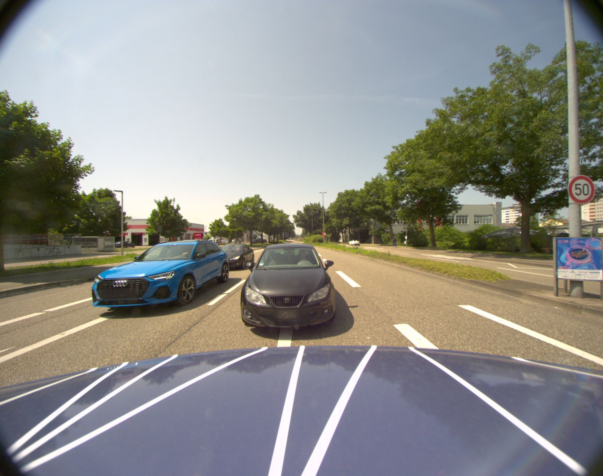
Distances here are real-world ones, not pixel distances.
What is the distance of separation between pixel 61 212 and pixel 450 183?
25924 mm

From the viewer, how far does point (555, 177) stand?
46.2 ft

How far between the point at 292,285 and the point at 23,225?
13.7 metres

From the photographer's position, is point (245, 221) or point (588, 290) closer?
point (588, 290)

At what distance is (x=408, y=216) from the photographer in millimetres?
32308

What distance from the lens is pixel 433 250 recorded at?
2509 cm

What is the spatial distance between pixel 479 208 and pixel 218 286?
8847cm

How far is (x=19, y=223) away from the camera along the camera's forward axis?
9341 mm

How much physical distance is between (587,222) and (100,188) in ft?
204

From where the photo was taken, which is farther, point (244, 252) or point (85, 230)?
point (85, 230)

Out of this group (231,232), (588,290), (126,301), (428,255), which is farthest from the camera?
(231,232)

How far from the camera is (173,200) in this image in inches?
1363

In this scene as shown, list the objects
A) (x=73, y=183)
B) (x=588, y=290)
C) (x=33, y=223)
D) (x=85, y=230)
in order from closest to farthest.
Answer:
1. (x=588, y=290)
2. (x=33, y=223)
3. (x=73, y=183)
4. (x=85, y=230)

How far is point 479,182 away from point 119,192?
30.7 metres

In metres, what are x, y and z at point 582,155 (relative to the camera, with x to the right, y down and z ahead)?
(15.37, -4.67, 11.63)

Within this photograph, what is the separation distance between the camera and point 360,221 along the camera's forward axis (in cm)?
6557

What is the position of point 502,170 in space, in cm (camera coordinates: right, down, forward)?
(1631, -569, 1724)

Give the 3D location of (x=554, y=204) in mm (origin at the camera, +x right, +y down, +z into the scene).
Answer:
(18178, -2564, 15276)

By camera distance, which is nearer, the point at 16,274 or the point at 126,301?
the point at 126,301

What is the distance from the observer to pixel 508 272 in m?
10.1

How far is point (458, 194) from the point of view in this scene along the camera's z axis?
27221mm

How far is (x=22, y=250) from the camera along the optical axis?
1694 centimetres

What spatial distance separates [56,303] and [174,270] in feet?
15.0
